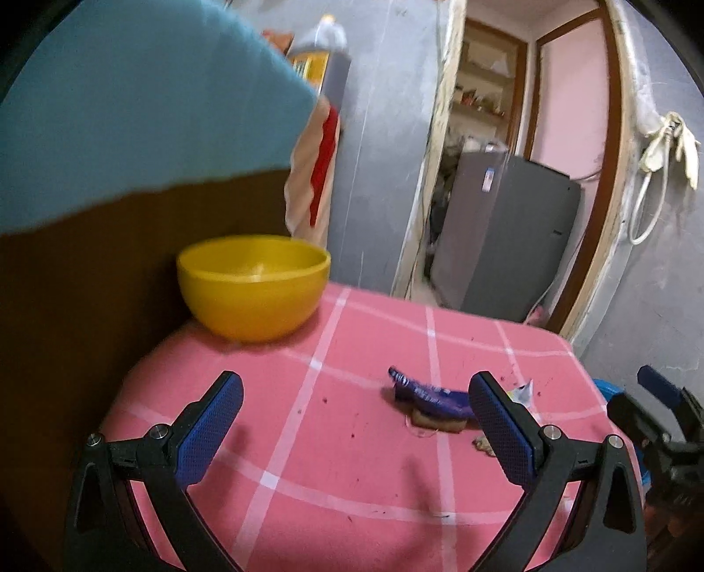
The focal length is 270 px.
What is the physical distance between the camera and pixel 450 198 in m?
1.368

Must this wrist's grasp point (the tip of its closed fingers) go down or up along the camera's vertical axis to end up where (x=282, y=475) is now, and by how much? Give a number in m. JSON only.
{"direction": "down", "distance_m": 0.063}

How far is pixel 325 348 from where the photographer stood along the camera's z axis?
22.5 centimetres

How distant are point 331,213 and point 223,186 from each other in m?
0.465

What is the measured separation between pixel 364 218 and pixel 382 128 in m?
0.231

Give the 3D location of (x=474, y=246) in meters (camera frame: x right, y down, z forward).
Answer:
(0.528, -0.219, 1.075)

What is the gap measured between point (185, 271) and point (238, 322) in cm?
5.3

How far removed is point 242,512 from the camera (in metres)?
0.093

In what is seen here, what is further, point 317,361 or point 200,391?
point 317,361

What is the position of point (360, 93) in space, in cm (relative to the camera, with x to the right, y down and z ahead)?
(1.6, -47.6, 50.4)

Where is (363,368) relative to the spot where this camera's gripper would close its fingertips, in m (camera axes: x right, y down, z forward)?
(0.009, 0.024, 0.087)

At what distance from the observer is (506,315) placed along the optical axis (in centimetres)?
116.9

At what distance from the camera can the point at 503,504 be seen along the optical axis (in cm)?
11.5

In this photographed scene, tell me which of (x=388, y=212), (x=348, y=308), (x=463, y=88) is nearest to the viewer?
(x=348, y=308)

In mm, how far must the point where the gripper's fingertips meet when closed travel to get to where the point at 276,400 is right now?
69

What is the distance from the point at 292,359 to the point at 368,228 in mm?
517

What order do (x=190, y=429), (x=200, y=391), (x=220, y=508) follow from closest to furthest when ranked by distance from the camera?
(x=190, y=429) → (x=220, y=508) → (x=200, y=391)

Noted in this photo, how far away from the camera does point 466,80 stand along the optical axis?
4.461ft

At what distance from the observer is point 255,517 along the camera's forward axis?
94mm

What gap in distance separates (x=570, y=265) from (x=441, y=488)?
1.261 m

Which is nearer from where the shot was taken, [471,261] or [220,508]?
[220,508]

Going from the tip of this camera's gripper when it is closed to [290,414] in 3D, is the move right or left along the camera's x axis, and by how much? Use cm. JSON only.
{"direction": "left", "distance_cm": 4.0}

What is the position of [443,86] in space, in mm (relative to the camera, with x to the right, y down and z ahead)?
(218, -510, 481)

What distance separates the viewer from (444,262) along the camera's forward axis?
1.375 meters

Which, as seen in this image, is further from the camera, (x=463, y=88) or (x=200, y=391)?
(x=463, y=88)

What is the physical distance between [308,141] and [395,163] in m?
0.323

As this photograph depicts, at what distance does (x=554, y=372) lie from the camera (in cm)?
24.5
